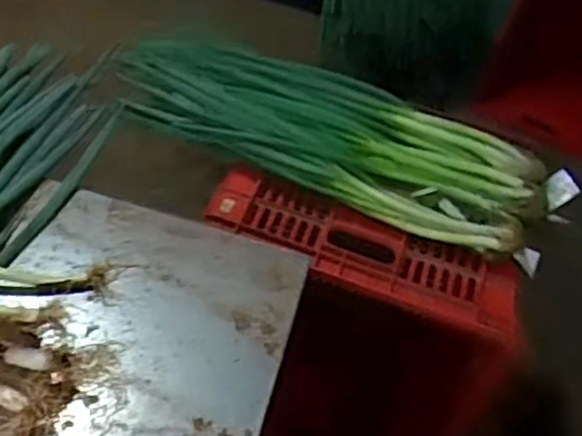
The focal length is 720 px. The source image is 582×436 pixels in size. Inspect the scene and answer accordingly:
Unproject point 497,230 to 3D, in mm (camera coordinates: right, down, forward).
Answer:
(282, 17, 988)

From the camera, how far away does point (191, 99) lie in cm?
108.4

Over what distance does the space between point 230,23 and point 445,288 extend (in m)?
1.603

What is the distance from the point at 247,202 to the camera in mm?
1018

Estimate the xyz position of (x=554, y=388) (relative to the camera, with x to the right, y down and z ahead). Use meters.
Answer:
(0.520, 0.337, 1.434)

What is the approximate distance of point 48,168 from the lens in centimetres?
81.7

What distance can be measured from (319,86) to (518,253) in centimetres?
39.9

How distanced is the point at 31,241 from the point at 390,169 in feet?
1.775

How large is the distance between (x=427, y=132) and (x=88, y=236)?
0.564 meters

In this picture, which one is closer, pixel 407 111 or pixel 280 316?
pixel 280 316

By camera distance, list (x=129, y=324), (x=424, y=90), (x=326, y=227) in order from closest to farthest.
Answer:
(x=129, y=324) → (x=326, y=227) → (x=424, y=90)

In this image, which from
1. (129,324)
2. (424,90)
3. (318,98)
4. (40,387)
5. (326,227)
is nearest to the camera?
(40,387)

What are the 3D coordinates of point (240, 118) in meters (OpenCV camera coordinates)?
(-0.075, -0.149, 1.072)

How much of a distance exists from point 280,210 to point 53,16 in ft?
5.136

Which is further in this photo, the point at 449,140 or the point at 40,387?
the point at 449,140

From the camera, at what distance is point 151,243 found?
0.775m

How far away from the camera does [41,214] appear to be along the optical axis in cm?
77.8

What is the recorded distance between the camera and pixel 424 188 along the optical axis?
1048mm

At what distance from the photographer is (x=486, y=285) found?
99.7cm

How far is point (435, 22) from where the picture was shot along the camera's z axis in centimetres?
210.7

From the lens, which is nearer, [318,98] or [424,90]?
[318,98]

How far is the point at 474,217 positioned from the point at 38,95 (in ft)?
1.989

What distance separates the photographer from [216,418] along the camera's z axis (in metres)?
0.669
